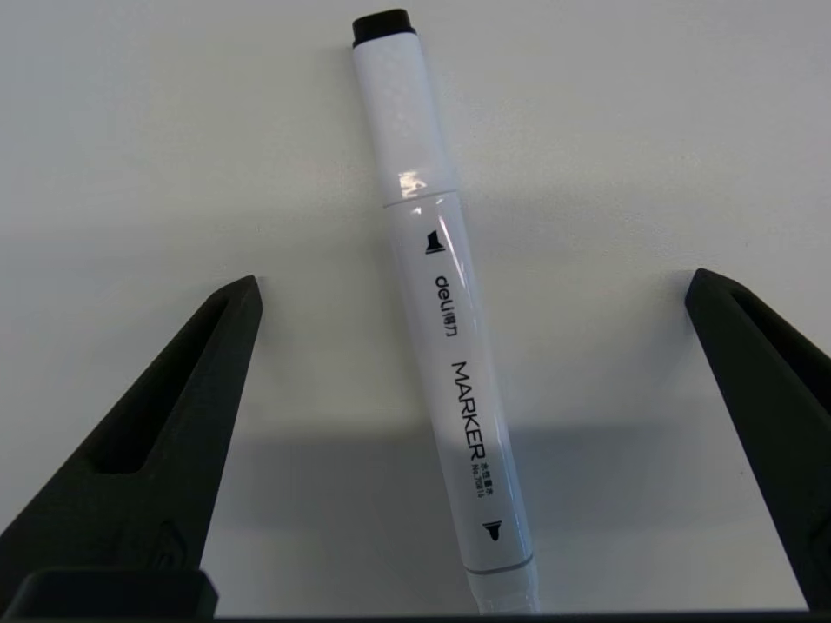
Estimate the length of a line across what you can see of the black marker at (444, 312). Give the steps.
Real span ~ 1.5 cm
Endpoints: (407, 321), (477, 306)
Span in pixels = sqrt((477 - 407)**2 + (321 - 306)**2) = 72 px
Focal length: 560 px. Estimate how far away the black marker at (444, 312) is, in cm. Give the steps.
Distance from the camera = focal length * real span / span in pixels = 560 * 1.5 / 72 = 11.7 cm
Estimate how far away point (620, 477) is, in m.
0.133
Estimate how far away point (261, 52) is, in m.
0.121
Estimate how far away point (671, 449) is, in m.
0.132
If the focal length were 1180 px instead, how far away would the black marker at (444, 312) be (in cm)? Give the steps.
Distance from the camera = focal length * real span / span in pixels = 1180 * 1.5 / 72 = 24.6 cm
